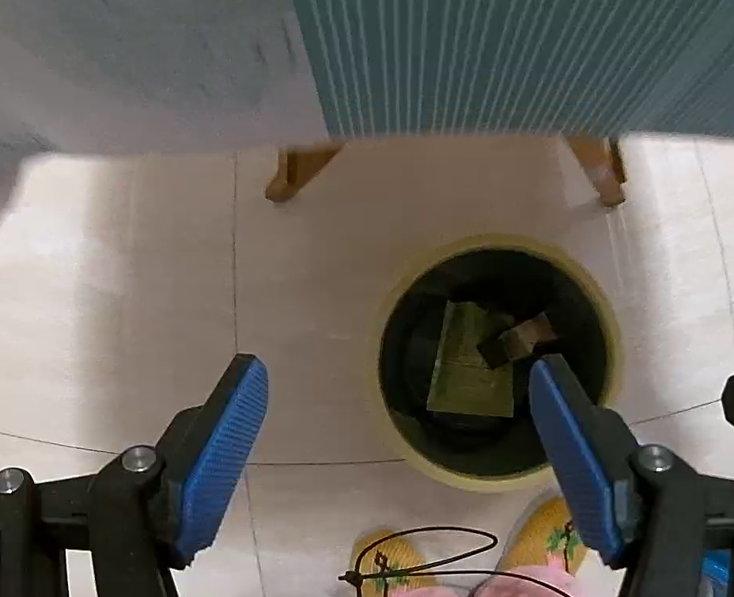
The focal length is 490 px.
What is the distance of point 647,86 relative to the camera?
11.7 cm

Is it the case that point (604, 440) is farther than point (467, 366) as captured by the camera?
No

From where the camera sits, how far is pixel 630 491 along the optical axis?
0.227ft

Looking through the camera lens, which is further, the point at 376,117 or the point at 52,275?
the point at 52,275

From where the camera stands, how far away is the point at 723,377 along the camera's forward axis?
2.056 ft

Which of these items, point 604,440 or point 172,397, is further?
point 172,397

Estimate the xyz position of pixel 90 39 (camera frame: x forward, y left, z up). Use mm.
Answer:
(97, 73, 62)

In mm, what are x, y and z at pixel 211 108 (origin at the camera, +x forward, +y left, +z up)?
(132, 47, 55)

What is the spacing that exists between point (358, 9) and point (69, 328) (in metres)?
0.828

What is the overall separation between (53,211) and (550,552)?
3.199 feet

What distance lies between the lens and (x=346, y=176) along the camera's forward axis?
28.39 inches

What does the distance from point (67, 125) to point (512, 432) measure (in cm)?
51.6

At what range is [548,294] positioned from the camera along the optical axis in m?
0.492

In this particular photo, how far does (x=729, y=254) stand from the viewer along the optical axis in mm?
648

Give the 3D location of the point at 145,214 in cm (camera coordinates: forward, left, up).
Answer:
(74.4, 37.0, 12.8)

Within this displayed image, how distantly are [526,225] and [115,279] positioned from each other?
0.658 metres

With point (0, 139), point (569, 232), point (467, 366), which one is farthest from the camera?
point (569, 232)

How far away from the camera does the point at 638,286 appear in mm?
658

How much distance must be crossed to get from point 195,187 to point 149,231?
0.107 metres

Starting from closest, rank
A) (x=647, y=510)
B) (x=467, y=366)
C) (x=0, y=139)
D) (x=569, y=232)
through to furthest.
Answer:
(x=647, y=510), (x=0, y=139), (x=467, y=366), (x=569, y=232)

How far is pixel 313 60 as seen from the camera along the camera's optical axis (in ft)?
0.372

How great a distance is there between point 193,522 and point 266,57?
106mm

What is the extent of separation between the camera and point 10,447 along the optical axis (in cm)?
72.6
